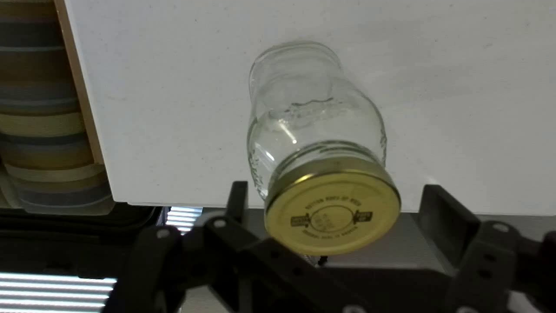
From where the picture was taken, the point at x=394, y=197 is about 15.0 cm away.
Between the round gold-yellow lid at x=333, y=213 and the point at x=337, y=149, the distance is 3.0 cm.
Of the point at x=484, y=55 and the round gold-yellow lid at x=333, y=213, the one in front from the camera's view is the round gold-yellow lid at x=333, y=213.
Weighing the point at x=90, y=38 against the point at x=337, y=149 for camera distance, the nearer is the point at x=337, y=149.
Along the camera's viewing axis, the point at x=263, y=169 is 17.1 cm out.
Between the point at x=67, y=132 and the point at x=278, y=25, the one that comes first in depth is the point at x=278, y=25.
